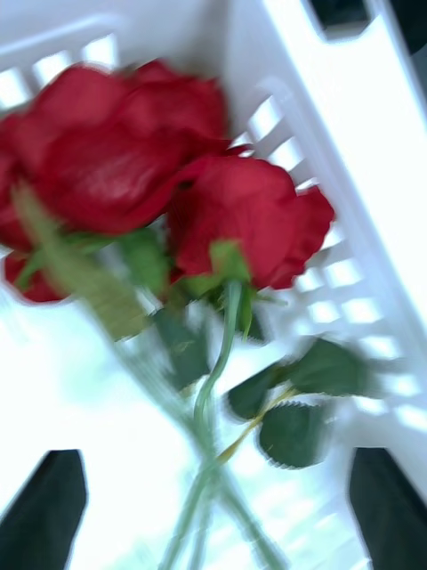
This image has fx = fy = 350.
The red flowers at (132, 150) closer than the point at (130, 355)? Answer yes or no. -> yes
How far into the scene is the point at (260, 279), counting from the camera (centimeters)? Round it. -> 16 centimeters
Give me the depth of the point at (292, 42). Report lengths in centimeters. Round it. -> 16 centimeters
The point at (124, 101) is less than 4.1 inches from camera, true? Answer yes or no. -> no
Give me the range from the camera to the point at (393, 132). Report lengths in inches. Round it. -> 12 inches
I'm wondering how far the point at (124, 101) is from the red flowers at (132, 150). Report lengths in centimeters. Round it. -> 2 centimeters
